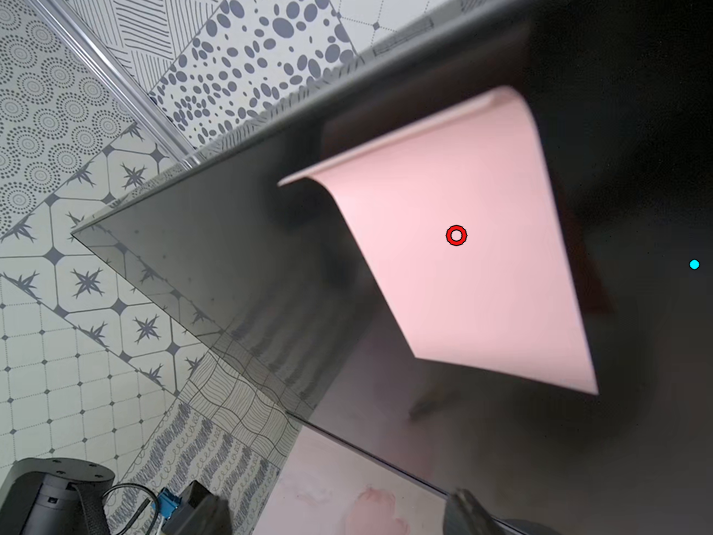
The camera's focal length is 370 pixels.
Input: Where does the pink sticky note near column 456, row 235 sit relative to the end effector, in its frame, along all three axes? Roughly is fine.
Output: Right 3 centimetres, up 6 centimetres, forward 2 centimetres.
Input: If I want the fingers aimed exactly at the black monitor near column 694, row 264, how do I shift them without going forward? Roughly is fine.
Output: Right 6 centimetres, up 7 centimetres.
